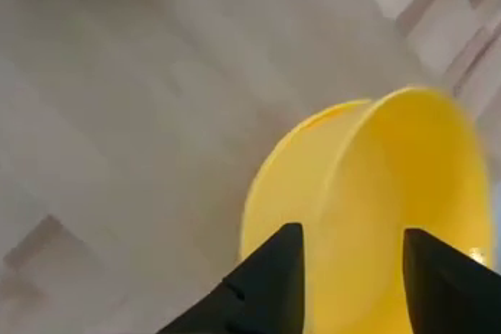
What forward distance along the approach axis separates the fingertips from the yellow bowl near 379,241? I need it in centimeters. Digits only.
10.5
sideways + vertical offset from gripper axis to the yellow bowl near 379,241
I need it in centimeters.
right 1.9, then down 5.7
